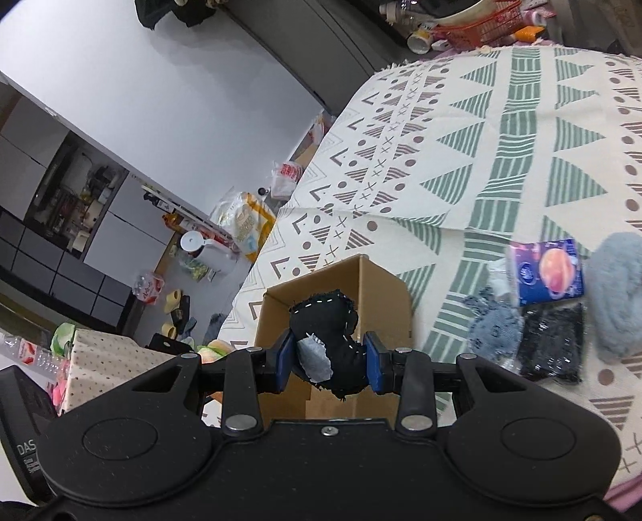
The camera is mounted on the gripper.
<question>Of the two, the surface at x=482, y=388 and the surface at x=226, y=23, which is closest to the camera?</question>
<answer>The surface at x=482, y=388.</answer>
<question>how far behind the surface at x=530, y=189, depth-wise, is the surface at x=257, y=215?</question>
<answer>1027 millimetres.</answer>
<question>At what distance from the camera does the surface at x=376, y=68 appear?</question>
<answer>1135 millimetres.</answer>
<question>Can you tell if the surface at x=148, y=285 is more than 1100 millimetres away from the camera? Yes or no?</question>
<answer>Yes.</answer>
